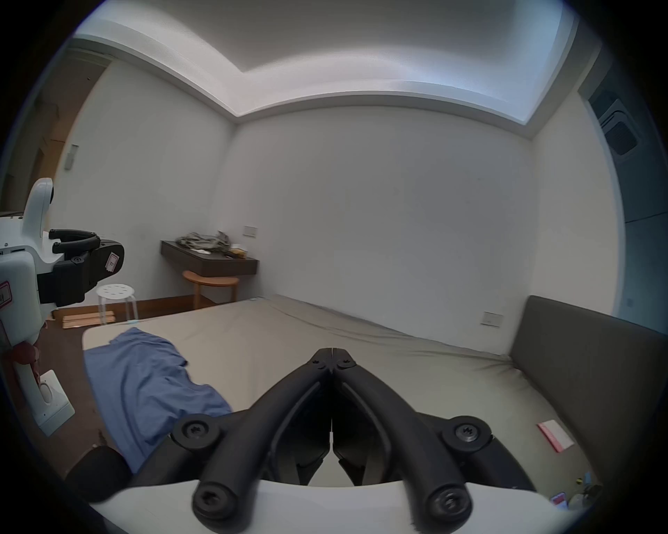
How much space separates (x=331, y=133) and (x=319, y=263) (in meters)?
1.172

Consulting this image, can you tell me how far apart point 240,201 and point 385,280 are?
1633 millimetres

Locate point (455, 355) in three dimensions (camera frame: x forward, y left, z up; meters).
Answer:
(1.039, -0.782, -0.570)

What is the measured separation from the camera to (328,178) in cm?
152.8

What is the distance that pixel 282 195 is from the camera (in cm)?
167.5

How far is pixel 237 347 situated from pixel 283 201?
1.320 m

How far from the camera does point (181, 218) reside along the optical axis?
5.573ft

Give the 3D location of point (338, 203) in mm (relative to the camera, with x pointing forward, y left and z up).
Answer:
(1505, -30, 503)

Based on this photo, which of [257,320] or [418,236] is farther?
[418,236]

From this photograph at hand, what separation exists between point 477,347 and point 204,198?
9.972 ft

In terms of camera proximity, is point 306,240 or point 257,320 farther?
point 306,240

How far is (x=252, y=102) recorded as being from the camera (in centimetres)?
164.8

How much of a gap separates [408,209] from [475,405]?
4.156 ft

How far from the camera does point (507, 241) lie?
1070 millimetres

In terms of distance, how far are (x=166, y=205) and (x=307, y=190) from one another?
150.8 centimetres

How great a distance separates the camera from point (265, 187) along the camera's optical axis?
1739 millimetres

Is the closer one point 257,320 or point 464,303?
point 257,320

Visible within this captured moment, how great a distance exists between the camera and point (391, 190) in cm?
136.4

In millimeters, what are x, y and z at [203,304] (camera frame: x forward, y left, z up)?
(1898, 1481, -416)

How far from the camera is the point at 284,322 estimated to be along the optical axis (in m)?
1.138

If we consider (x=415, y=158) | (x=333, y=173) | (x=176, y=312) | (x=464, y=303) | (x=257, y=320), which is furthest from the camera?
(x=176, y=312)

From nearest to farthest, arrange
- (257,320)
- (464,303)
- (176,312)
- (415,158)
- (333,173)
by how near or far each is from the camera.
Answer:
(257,320) → (464,303) → (415,158) → (333,173) → (176,312)

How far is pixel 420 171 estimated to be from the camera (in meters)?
1.285
